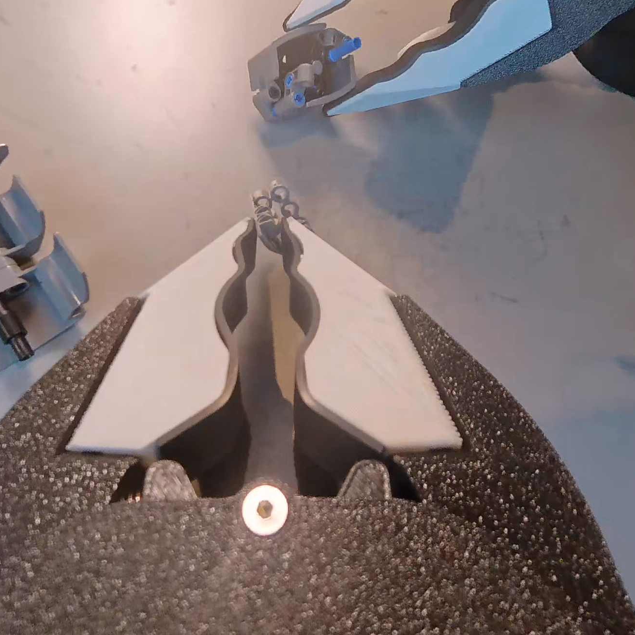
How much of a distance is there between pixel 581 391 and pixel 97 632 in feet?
0.72

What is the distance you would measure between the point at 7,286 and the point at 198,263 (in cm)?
7.7

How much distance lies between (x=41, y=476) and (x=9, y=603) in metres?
0.02

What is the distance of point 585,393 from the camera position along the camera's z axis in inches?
8.14

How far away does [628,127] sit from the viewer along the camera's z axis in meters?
0.28

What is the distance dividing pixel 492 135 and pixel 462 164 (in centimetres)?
3.5

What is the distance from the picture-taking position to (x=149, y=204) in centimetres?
15.9

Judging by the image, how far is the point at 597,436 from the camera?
0.665 feet

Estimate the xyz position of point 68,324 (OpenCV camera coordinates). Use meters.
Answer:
(-0.093, 0.002, 0.137)

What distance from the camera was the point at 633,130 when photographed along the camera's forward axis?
27.9cm

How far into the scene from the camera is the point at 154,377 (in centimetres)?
7.5

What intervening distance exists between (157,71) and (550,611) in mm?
226

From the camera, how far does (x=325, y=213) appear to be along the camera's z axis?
7.35 inches

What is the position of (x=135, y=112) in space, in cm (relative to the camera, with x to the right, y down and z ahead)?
(-8.8, -9.8, 16.7)

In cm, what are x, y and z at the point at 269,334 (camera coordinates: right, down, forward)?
(-2.1, 0.6, 16.4)

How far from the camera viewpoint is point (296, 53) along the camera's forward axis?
0.538ft

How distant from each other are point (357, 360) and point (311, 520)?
0.03 meters

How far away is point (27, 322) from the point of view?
13.3cm
